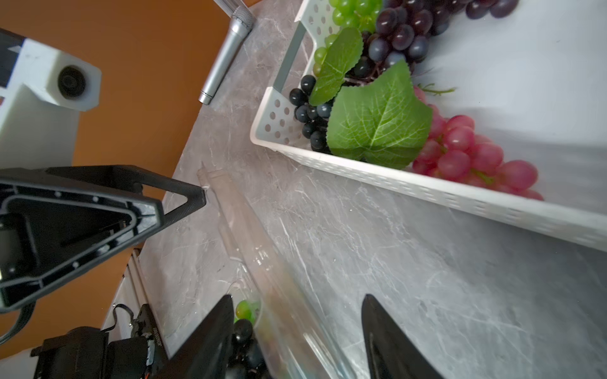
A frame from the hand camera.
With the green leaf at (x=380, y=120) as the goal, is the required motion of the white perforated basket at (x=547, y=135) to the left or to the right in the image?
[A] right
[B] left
B
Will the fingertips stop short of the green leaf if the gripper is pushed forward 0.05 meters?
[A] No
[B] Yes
B
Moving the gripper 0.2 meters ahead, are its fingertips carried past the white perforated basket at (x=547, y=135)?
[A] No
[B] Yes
B
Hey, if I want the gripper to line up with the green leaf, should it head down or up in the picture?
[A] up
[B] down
A
